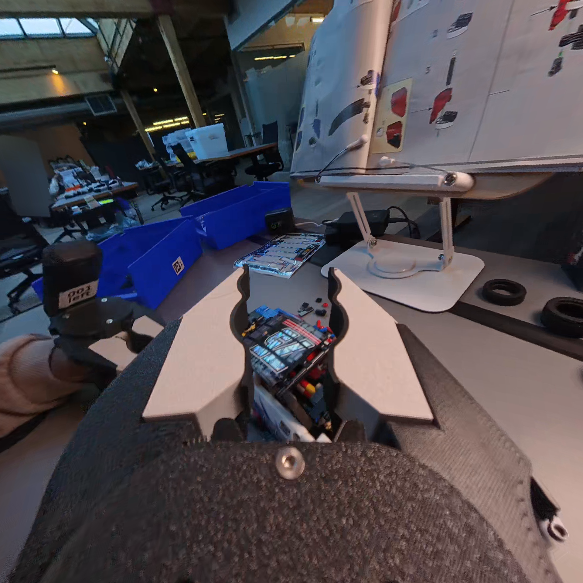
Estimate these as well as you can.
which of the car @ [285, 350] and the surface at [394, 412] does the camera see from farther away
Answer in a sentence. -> My answer is the car @ [285, 350].
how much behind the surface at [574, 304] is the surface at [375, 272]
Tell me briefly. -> 0.152 m.
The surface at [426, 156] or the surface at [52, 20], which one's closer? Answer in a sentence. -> The surface at [426, 156] is nearer.
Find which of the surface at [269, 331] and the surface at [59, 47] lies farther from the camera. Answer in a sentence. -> The surface at [59, 47] is more distant.
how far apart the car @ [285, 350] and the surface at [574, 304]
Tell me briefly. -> Roughly 0.317 m in a straight line.
